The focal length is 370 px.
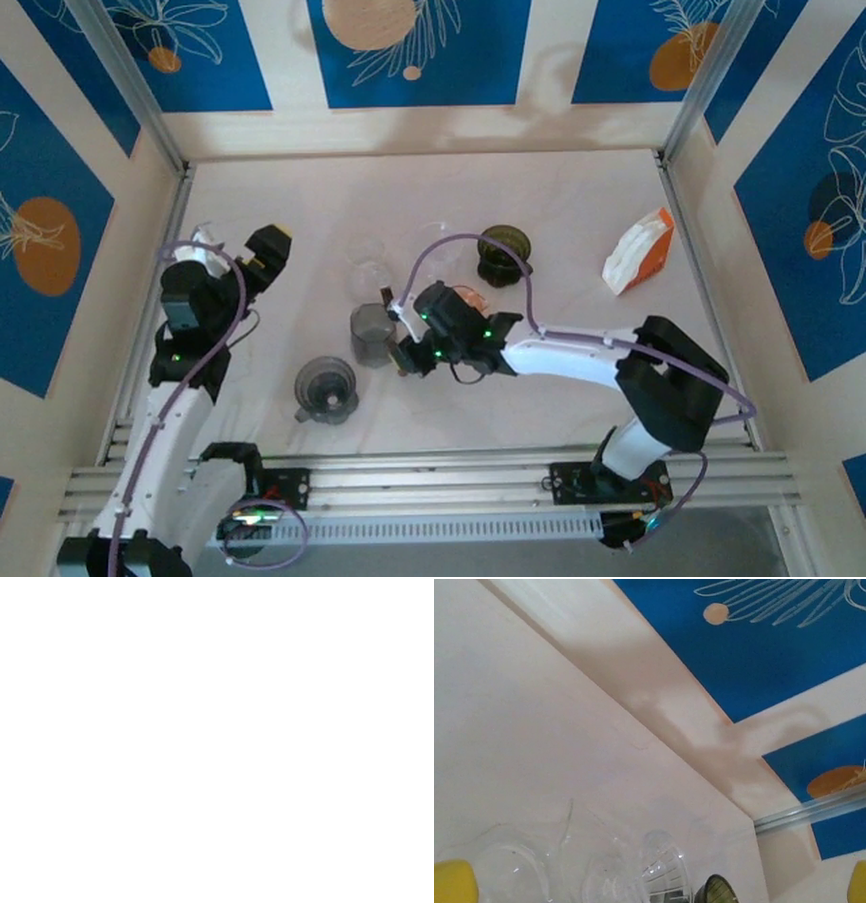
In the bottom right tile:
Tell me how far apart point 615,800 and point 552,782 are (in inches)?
4.39

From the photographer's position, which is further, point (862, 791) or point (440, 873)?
point (862, 791)

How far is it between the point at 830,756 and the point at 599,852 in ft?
1.878

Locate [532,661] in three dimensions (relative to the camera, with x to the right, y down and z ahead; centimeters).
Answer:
(-15.7, -10.6, 49.8)

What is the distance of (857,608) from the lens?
53.5 cm

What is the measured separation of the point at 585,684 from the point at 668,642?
0.144m

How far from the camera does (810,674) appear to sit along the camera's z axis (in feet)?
2.051

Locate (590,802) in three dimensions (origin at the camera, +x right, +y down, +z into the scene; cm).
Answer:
(-7.6, 7.9, 47.9)

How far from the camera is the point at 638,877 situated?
1.586 feet

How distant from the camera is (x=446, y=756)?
1.124ft

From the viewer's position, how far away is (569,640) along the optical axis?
1.868ft

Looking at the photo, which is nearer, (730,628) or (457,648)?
(457,648)

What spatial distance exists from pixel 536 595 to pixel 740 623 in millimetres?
297

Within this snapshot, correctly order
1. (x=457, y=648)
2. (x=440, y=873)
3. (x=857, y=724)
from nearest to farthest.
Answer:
1. (x=440, y=873)
2. (x=457, y=648)
3. (x=857, y=724)

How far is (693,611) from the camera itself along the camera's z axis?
537mm

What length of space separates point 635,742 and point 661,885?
0.260 m

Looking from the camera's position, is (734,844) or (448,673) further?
(734,844)

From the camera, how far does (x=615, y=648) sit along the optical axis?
0.581 meters

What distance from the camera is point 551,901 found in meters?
0.371

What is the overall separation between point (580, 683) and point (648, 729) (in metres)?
0.197

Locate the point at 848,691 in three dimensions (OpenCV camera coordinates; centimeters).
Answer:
(35.4, -8.8, 65.6)

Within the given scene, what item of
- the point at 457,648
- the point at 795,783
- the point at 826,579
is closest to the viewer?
the point at 457,648

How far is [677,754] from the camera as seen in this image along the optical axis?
78.2cm
